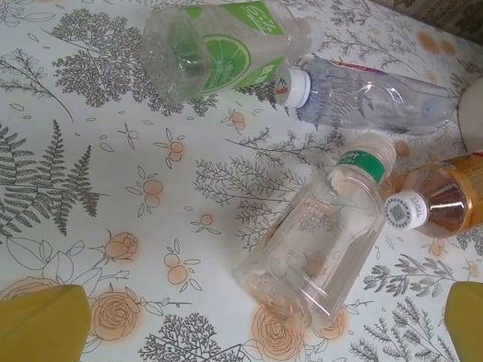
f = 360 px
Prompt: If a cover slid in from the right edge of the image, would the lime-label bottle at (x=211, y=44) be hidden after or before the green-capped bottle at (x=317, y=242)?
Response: After.

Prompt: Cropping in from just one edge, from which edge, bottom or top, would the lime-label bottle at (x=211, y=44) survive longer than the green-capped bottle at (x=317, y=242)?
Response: Bottom.

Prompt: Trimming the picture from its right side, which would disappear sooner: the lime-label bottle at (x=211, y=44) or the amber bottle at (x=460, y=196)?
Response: The amber bottle.

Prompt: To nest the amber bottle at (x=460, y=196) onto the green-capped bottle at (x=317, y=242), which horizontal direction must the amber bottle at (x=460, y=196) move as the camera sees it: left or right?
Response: Left.

